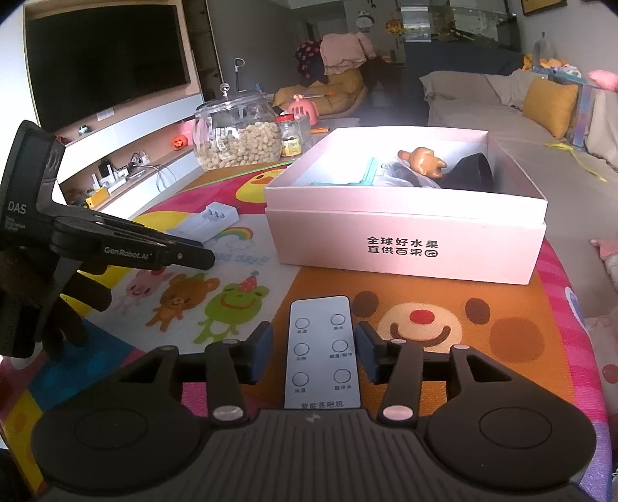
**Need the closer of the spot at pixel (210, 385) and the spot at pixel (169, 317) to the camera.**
spot at pixel (210, 385)

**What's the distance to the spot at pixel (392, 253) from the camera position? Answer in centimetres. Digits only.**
19.5

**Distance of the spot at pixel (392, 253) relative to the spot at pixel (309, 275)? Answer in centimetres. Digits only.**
6.6

